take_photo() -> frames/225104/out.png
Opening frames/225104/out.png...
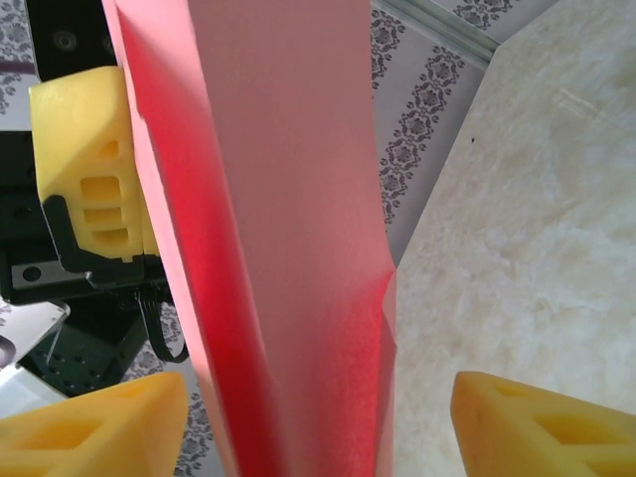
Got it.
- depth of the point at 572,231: 34.7 centimetres
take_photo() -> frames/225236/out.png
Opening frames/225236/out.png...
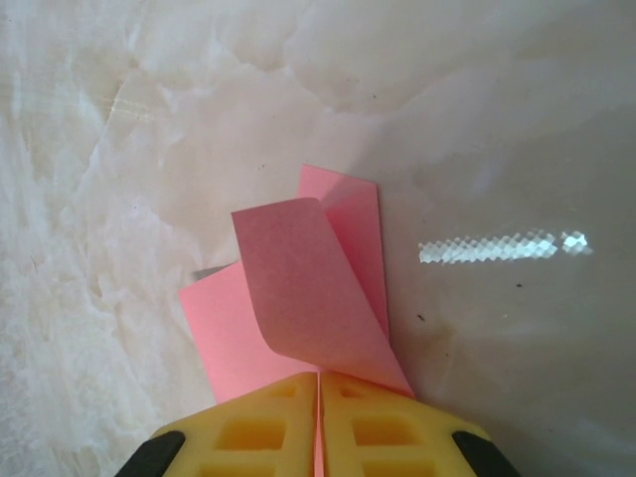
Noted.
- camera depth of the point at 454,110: 6.8 centimetres
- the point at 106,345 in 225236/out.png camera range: 17.2 centimetres
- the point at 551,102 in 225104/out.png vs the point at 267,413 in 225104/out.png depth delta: 39.4 centimetres
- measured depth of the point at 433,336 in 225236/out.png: 7.6 centimetres
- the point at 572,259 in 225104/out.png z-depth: 33.3 centimetres
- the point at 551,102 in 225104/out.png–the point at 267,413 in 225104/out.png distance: 53.2 centimetres
